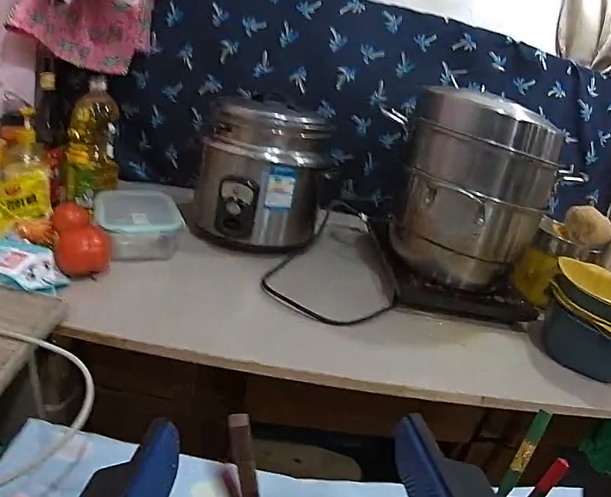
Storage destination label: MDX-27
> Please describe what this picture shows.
The picture shows a kitchen counter holding a variety of cookware and food items in front of a dark blue patterned backdrop, with parts of a gripper visible along the bottom edge.
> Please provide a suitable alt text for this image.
A kitchen counter with metal cooking pots, tomatoes and bottles against a dark blue patterned covering.
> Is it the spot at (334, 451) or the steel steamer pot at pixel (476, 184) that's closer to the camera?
That's the steel steamer pot at pixel (476, 184).
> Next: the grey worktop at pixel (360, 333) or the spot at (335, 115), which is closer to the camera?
Looks like the grey worktop at pixel (360, 333).
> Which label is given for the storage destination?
The storage destination label is MDX-27.
